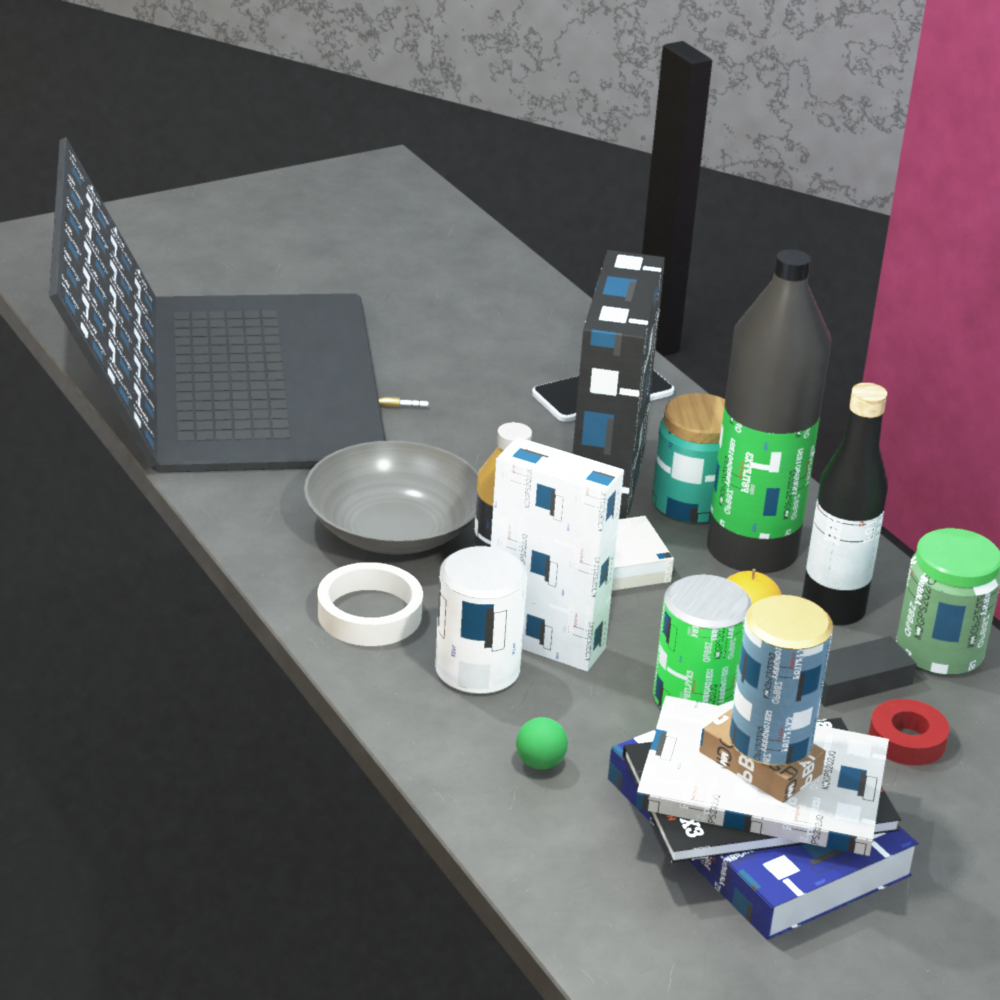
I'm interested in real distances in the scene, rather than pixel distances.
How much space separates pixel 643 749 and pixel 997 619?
177.9 cm

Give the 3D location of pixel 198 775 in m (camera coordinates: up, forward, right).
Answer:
(-0.377, 3.062, -0.412)

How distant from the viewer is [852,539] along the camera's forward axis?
1.994 m

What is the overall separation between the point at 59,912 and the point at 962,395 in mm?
1542

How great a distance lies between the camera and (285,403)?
2.293 meters

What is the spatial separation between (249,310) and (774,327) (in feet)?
2.309

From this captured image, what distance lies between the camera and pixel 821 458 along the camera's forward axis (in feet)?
12.568

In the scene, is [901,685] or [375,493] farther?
[375,493]

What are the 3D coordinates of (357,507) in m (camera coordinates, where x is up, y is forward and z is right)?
(-0.007, 2.156, -0.137)

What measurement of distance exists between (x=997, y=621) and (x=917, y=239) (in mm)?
602

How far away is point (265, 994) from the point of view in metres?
2.732

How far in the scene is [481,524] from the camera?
2031mm

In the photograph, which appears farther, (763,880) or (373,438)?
(373,438)

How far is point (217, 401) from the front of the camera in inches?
90.14

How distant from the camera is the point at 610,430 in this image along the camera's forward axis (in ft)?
6.841

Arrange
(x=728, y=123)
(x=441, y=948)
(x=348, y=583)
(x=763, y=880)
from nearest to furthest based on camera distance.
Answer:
1. (x=763, y=880)
2. (x=348, y=583)
3. (x=441, y=948)
4. (x=728, y=123)

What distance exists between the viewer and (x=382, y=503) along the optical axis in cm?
216.6
